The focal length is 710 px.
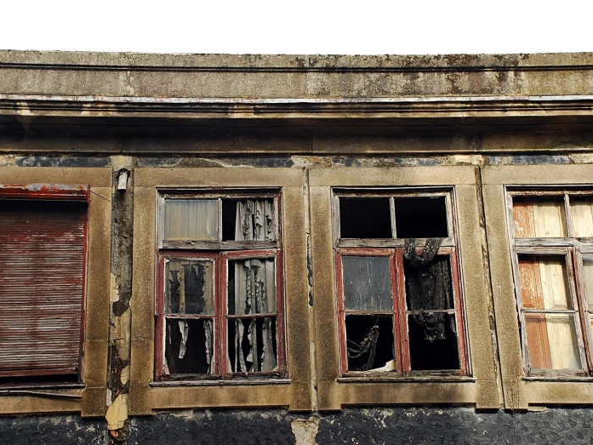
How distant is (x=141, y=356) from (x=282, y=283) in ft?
4.37

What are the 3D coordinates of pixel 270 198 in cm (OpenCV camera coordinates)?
(-23, -21, 642)

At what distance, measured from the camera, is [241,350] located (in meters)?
6.07

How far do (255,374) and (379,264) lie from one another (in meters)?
1.45

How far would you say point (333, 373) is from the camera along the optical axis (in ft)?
19.5

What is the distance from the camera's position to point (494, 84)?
6.70 m

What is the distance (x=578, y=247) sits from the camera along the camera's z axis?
6348 millimetres

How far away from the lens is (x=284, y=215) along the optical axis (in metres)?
6.30

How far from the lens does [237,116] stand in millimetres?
6273

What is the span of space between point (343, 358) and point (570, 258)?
7.29 ft

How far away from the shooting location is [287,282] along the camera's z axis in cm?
614

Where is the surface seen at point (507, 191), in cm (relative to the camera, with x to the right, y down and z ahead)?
(191, -28, 648)

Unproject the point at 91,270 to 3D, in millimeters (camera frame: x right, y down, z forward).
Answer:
(-1742, 412, 6034)

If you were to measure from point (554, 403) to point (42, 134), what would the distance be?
16.3 ft

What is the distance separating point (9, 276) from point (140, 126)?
1.69 metres

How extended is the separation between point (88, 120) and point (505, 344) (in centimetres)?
408

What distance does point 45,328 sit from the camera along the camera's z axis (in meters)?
5.87

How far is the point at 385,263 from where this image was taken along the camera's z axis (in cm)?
631
